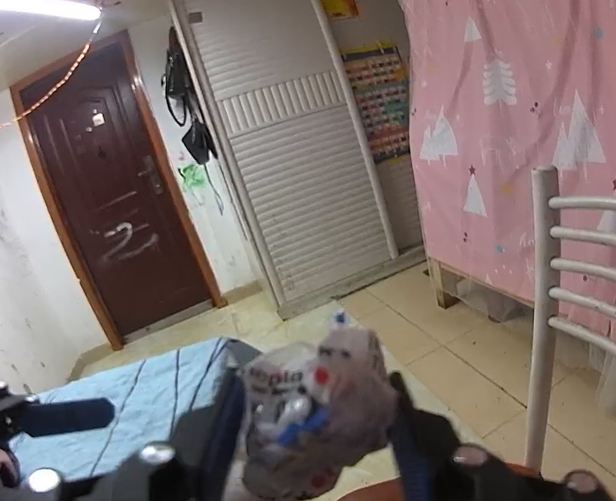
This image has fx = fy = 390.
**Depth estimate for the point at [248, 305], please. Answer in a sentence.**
I'd say 2.46 m.

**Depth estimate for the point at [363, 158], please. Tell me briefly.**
Depth: 2.05 m.

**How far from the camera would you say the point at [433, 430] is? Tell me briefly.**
Looks like 0.09 m.

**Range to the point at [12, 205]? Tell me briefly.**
2.02 m from the camera.

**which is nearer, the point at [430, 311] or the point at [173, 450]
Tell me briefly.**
The point at [173, 450].

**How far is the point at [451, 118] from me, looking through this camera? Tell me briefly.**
1.30 m, roughly.

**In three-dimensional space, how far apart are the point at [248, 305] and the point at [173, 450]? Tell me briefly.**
approx 2.43 m

